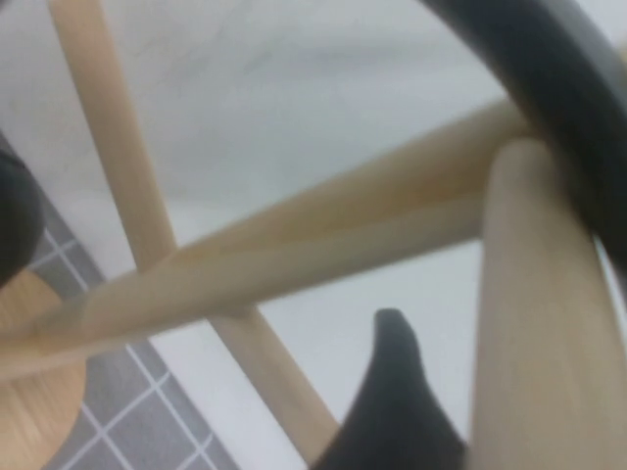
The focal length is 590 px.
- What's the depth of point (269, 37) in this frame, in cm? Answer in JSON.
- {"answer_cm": 28.1}
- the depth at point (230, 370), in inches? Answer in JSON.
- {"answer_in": 15.1}
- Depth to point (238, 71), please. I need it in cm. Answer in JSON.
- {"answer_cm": 29.1}
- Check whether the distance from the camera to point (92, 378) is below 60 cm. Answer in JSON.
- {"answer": true}
